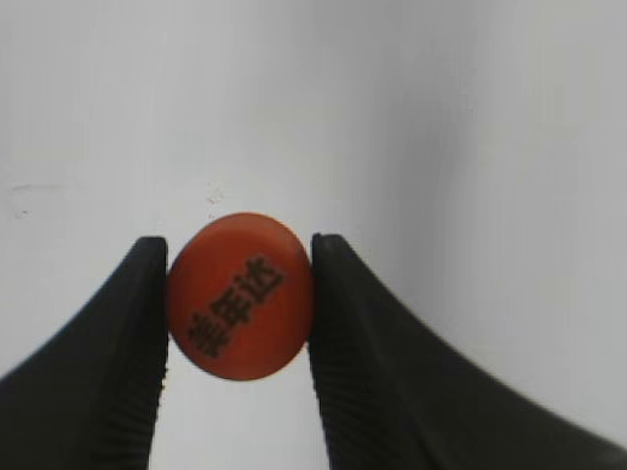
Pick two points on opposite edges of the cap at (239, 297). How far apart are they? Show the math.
Actual span: about 3.1 cm
Edge pixels: (239, 212), (239, 380)
Apparent span = 380 - 212 = 168 px
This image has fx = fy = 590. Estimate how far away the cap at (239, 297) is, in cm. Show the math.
Distance = focal length * actual span / apparent span = 590 * 3.1 / 168 = 10.9 cm
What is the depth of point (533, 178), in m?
0.301
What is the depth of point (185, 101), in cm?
31.0
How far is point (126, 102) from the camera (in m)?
0.311
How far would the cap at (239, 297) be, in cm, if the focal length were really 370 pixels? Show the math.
Distance = focal length * actual span / apparent span = 370 * 3.1 / 168 = 6.8 cm
